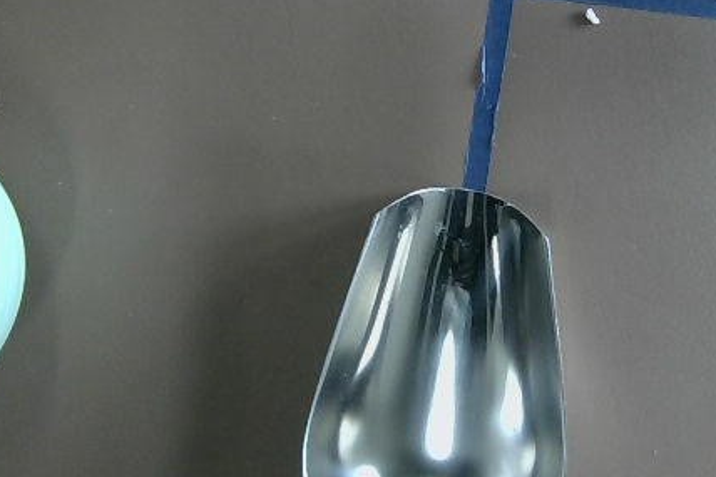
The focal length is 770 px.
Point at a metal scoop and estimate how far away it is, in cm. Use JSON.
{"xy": [435, 425], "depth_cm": 29.8}
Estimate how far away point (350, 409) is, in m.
0.30
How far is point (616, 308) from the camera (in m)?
0.32
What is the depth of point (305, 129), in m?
0.33
